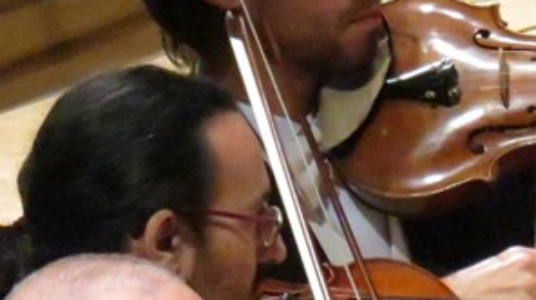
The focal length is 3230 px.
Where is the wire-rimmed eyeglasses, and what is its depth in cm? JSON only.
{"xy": [259, 219], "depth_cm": 286.7}
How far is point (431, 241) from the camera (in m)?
3.150
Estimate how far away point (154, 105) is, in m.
2.846
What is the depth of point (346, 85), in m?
3.118
